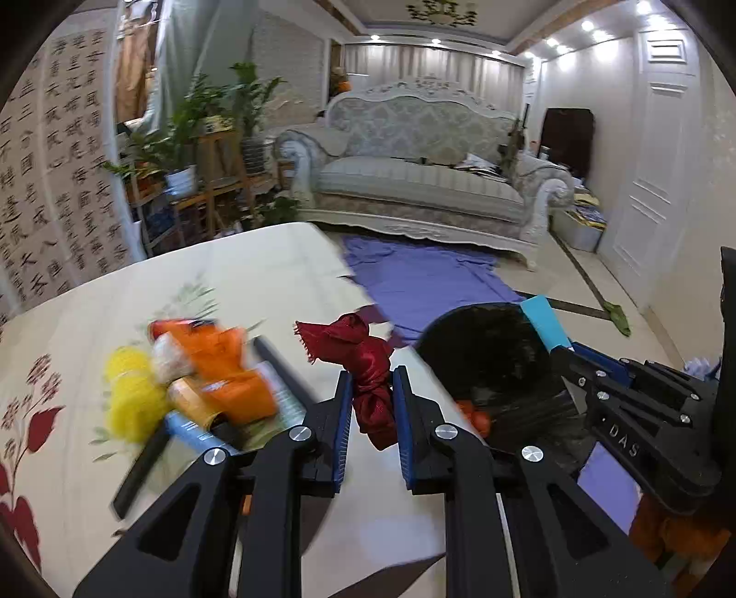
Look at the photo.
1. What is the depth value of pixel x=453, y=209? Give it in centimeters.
151.1 centimeters
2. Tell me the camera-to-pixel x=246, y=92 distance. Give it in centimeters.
98.0 centimeters
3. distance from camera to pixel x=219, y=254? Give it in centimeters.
35.1 centimeters
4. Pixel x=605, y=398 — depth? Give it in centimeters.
9.3 centimeters
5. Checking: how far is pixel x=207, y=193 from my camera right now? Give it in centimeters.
107.6 centimeters
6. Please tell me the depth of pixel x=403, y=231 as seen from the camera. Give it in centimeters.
165.2 centimeters
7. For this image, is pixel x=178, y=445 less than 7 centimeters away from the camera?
No
